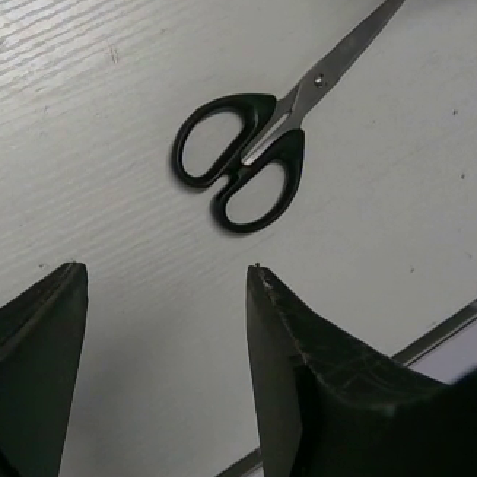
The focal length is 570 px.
**Question:** In this image, is the scissors located at (272,136) less than 0.29 meters from the tips of the fingers?
**Answer:** Yep.

